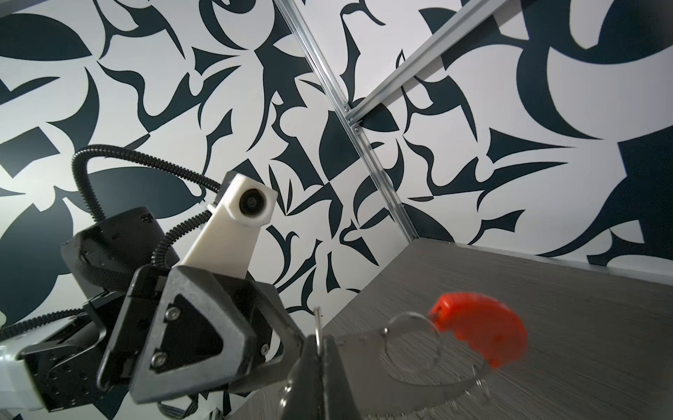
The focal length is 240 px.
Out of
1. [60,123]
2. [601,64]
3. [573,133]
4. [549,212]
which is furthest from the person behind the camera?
[60,123]

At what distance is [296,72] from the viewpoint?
0.664 metres

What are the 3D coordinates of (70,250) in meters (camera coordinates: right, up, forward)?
(-0.196, -0.028, 0.182)

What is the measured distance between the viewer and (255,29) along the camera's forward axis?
625mm

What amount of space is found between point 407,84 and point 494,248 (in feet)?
1.283

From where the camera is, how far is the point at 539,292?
379mm

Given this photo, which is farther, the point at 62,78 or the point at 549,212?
the point at 62,78

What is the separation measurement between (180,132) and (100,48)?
0.724 feet

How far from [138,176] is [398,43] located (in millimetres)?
623

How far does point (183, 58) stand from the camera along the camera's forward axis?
571 millimetres

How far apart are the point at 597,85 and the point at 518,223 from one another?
9.65 inches

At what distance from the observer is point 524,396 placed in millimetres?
287

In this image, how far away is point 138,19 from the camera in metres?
0.540

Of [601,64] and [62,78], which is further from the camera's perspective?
[62,78]

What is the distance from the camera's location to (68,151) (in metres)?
0.500

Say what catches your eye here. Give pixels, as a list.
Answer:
- small silver ring (318,319)
- red plastic grip (480,327)
- metal band (364,338)

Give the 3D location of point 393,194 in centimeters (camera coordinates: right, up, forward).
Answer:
(21.5, 5.1, 73.4)

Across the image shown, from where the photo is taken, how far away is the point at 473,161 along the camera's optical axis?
0.469 m
